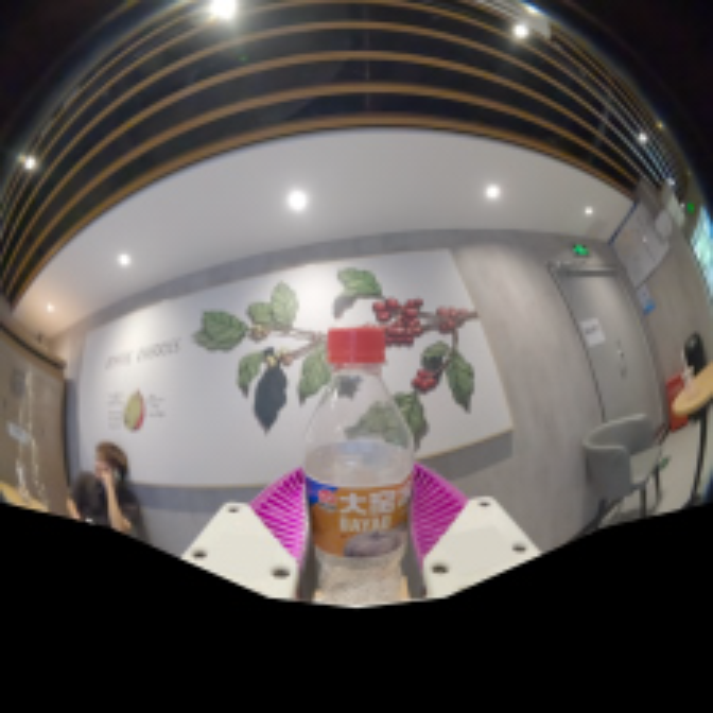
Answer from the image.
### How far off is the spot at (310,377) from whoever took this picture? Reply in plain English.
1.40 m, roughly.

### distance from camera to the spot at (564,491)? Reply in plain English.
The camera is 1.18 m from the spot at (564,491).

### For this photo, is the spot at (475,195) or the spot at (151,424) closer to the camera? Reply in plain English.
The spot at (151,424).

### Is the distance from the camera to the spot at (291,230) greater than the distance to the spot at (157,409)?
yes

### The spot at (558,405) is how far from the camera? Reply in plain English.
About 1.38 m from the camera.

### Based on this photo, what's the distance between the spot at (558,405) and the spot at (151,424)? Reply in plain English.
Around 2.50 m, point to point.

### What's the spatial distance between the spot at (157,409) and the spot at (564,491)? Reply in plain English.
About 2.53 m, straight-line.

